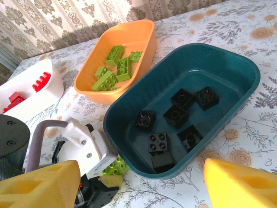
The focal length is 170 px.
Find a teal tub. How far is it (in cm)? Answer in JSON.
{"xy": [255, 78], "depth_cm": 24.4}
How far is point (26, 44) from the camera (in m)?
0.713
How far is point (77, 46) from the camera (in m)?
0.643
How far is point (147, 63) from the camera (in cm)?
39.3
